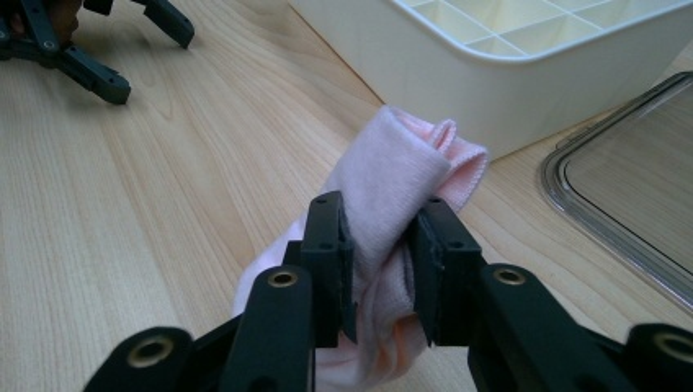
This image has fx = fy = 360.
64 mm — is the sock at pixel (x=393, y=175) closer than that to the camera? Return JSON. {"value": false}
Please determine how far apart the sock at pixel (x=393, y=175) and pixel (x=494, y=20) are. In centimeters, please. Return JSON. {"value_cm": 26.3}
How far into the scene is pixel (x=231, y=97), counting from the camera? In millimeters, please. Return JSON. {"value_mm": 262}
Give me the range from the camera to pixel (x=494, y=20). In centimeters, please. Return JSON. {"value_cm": 28.8}
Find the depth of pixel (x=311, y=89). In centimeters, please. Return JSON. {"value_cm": 26.7}
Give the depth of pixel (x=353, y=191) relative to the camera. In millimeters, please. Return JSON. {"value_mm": 99}
